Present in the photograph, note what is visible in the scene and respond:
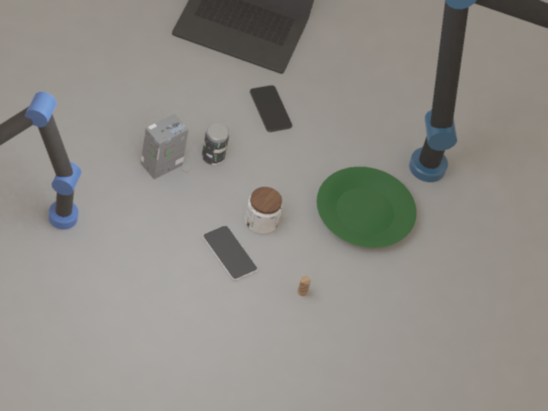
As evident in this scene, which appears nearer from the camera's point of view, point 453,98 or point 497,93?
point 453,98

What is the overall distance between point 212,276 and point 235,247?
0.345ft

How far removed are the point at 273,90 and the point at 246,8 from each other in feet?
0.99

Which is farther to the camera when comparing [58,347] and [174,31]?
[174,31]

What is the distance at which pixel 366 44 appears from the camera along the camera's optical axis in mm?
4987

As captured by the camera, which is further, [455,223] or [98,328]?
[455,223]

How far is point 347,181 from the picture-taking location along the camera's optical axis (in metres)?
4.66

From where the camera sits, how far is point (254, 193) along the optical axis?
4484 millimetres

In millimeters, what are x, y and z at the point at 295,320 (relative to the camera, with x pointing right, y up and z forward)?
(54, -286, 4382)

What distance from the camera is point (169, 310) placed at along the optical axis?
4.34 metres

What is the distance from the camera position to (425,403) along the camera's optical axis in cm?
429.0

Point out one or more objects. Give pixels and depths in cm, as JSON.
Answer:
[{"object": "cylinder", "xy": [304, 286], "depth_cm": 439.5}, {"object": "plate", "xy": [366, 206], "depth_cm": 462.8}]

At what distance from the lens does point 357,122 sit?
15.772 ft

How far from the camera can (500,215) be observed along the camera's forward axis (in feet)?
15.36

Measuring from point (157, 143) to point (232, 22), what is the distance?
2.023 feet

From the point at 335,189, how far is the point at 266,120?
0.28m

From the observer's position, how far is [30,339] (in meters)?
4.24

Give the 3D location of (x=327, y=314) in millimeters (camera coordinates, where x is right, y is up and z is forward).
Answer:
(134, -272, 4407)
